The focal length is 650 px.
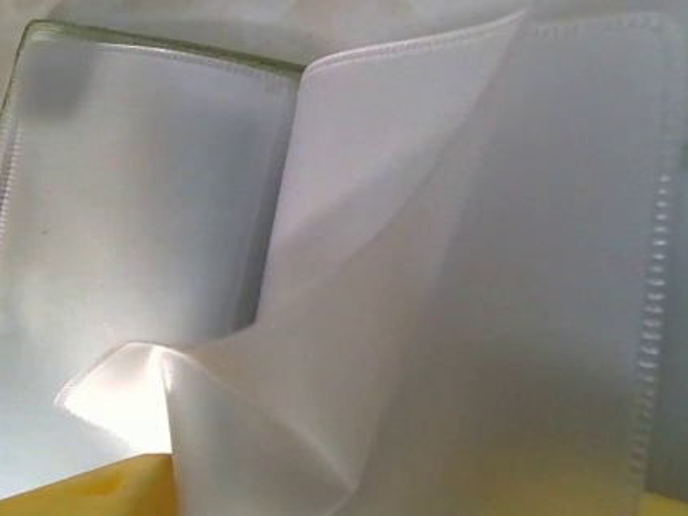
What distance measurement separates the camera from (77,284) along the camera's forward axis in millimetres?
124

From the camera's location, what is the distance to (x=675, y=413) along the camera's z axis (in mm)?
89

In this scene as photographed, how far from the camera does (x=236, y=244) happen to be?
113 millimetres

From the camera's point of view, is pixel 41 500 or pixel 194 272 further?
pixel 194 272

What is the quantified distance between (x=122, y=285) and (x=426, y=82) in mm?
67

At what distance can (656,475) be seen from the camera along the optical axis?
0.295 ft

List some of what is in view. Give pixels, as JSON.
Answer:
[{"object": "lifted clear leaf", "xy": [502, 334]}]

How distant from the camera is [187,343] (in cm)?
11.4

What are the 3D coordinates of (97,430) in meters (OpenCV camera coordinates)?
(-0.045, 0.031, 0.118)

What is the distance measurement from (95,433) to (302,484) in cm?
5.9

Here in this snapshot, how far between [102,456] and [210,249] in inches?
1.66

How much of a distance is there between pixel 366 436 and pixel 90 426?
6.7cm

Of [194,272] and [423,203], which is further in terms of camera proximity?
[194,272]

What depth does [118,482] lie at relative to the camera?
8.1cm

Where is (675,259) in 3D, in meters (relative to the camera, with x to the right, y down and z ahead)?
(0.047, 0.000, 0.090)

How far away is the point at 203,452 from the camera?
84 mm

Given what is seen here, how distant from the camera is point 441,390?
0.240 feet

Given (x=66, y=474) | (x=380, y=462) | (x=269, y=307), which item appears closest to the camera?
(x=380, y=462)
